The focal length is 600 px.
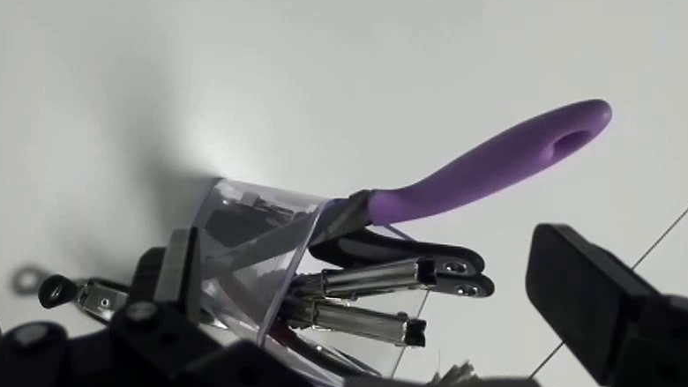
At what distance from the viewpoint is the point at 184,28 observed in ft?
1.479

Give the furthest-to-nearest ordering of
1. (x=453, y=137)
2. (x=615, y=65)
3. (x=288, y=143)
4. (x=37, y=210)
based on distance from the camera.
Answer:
(x=615, y=65) → (x=453, y=137) → (x=288, y=143) → (x=37, y=210)

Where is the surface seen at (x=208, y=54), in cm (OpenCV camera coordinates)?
(-10.7, -11.0, 46.4)

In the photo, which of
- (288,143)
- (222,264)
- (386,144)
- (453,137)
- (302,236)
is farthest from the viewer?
(453,137)

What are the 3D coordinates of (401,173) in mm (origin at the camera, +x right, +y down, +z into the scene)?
(54, -20, 599)

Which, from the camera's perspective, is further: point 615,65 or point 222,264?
point 615,65

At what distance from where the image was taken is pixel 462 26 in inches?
24.50

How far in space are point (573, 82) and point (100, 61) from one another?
53.9cm

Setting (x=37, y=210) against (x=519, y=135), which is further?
(x=37, y=210)

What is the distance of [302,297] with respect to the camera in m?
0.414

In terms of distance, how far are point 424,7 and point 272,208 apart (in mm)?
278

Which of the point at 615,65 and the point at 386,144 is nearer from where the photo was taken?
the point at 386,144

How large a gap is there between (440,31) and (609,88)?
0.906 feet

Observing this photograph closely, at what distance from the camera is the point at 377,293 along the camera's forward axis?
1.281 ft

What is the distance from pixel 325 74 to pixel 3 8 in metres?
0.265

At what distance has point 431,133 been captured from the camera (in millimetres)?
617

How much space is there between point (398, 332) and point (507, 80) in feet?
1.267

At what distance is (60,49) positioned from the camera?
397 mm

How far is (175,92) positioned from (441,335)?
15.08 inches

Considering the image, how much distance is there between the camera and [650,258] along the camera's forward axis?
2.869 ft

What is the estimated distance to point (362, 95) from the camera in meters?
0.560

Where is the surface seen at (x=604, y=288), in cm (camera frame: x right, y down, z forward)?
(5.5, 2.0, 14.2)

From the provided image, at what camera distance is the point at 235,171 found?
0.491 meters
